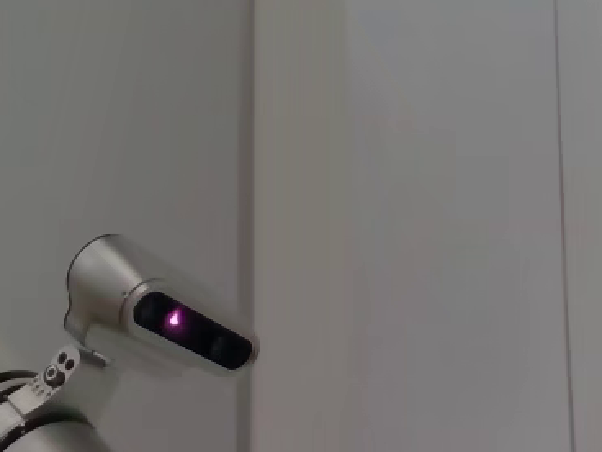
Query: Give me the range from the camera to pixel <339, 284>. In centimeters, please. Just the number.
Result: 109.0
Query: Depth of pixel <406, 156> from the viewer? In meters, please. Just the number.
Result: 0.928
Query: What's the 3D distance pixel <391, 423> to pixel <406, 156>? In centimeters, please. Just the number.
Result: 25.6
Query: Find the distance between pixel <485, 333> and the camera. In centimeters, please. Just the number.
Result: 79.2
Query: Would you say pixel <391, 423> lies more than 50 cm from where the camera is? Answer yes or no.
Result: yes
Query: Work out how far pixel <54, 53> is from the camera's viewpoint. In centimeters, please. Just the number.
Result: 141.4
